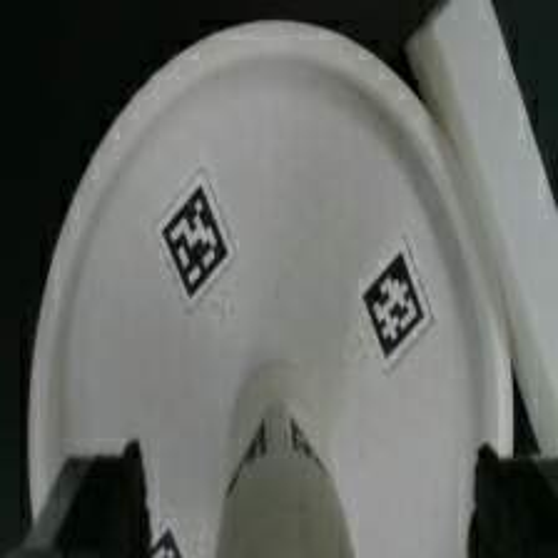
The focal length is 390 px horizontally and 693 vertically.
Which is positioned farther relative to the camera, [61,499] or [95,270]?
[95,270]

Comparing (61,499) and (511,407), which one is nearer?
(61,499)

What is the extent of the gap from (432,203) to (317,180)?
0.163ft

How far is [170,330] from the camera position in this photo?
171mm

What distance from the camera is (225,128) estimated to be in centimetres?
16.5

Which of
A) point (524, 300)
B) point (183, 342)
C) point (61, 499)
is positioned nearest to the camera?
point (61, 499)

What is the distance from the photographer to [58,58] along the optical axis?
16.2 centimetres

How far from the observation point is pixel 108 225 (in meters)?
0.165

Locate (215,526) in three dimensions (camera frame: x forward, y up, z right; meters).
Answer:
(0.180, -0.065, -0.031)

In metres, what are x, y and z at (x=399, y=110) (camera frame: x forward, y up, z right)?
(0.158, 0.037, 0.047)

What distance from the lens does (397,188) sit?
17.0 cm

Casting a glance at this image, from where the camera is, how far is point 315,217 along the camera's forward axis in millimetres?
170

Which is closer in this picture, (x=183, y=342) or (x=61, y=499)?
(x=61, y=499)

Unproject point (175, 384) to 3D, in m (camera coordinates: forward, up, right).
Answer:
(0.174, -0.027, -0.047)

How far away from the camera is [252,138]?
0.166 meters

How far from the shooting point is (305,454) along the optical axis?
0.136 metres

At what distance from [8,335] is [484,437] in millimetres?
212

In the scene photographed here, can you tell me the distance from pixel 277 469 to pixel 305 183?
0.077 metres

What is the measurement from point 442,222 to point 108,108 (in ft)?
0.473

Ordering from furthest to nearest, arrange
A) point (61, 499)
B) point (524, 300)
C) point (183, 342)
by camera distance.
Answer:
point (183, 342) > point (524, 300) > point (61, 499)

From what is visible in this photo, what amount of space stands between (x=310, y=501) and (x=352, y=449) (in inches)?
3.14

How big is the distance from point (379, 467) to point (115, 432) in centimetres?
11.9

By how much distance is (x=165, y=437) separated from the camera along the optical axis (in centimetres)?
17.5
